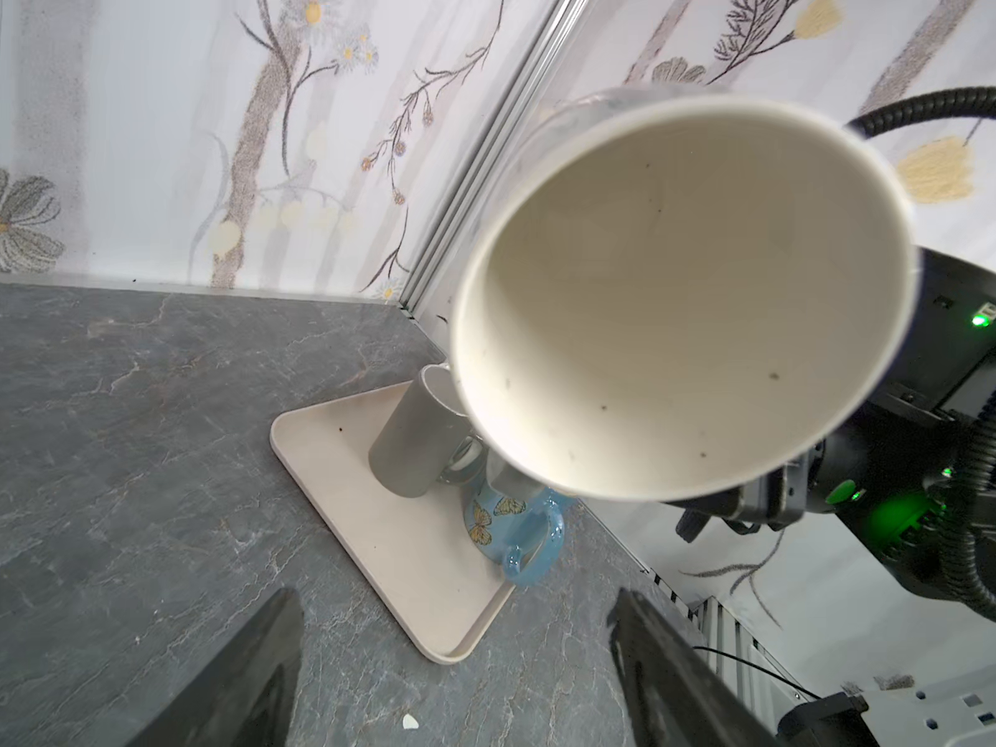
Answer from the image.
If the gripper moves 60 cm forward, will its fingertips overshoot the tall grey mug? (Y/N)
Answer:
Y
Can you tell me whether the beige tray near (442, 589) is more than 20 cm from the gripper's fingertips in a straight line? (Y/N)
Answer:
Y
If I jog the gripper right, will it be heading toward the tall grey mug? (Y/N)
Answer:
N
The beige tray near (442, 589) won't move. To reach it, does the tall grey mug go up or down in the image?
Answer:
Down
